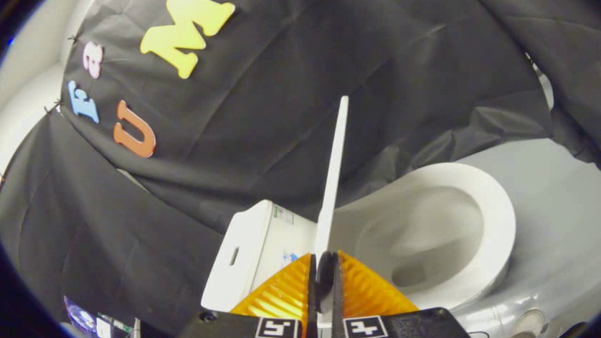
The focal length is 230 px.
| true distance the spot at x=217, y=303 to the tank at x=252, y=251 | 17.7 cm |
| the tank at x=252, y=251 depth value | 48.7 cm |
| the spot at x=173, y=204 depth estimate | 131.9 cm |
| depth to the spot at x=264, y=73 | 83.8 cm |
